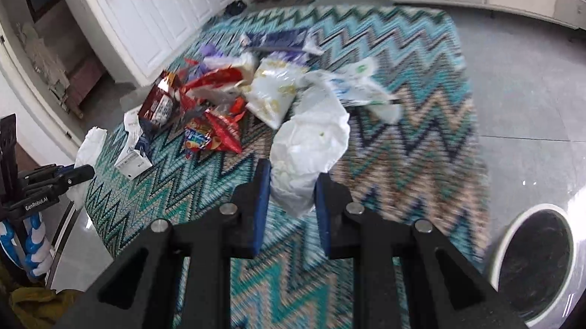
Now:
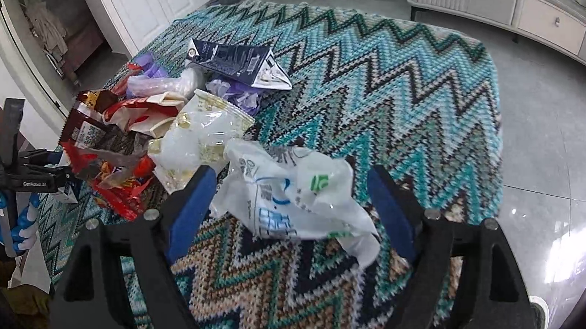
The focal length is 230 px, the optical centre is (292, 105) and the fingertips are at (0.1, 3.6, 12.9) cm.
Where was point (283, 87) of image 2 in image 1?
[318, 53]
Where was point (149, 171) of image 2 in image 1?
[242, 106]
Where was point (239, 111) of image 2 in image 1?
[297, 66]
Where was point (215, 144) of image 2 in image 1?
[287, 85]
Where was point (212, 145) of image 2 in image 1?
[285, 86]
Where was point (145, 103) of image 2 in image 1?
[227, 69]
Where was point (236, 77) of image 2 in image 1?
[289, 48]
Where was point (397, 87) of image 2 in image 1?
[389, 43]
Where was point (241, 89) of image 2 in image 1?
[294, 54]
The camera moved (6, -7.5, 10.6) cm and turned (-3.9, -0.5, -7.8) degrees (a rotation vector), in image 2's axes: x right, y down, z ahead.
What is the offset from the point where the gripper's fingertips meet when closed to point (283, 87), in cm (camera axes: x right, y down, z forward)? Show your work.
In image 1: (318, 53)
Lens distortion: small
Corrected for the turn = (318, 53) rotated by (3.9, 0.5, 7.8) degrees = (329, 40)
Shift in y = 40 - 87 = -47 px
Pixels from centre = 40 - 105 = -65 px
Depth = (focal length × move down - pixels from centre × move ahead) / shift = (230 × (-7.5) - (-65) × 10.6) / (-47) = (-1725 - (-689)) / (-47) = -1036 / (-47) = 22.0 cm
Right of the camera = (x - centre x) × depth / focal length = (283 - 292) × 22.0 / 230 = -0.9 cm
Down from the camera = (y - centre y) × depth / focal length = (87 - 105) × 22.0 / 230 = -1.7 cm
From the fingertips = (right, down, depth) - fingertips = (-0.9, -1.7, 22.0) - (0.1, 3.6, 12.9) = (-1.0, -5.3, 9.1) cm
Is that point where the fingertips would close? no
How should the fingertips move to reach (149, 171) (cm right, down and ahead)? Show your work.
In image 1: (242, 106)
Lens distortion: too large to triangulate
Estimated depth ≈ 15.1 cm
Right of the camera ≈ -11.3 cm
Down from the camera ≈ 5.2 cm
From the fingertips = (right, down, depth) - fingertips = (-11.3, 5.2, 15.1) - (0.1, 3.6, 12.9) = (-11.4, 1.6, 2.2) cm
Is that point where the fingertips would close? no
